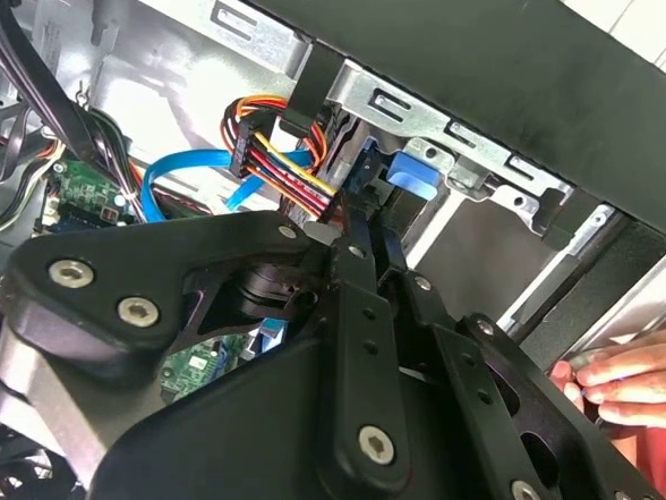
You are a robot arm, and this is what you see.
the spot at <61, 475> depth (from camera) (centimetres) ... 34.2
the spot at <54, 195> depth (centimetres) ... 30.2
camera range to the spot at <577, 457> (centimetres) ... 8.8
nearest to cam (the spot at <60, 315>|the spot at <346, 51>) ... spot at <60, 315>
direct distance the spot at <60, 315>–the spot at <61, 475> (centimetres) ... 36.7
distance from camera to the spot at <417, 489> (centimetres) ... 6.7
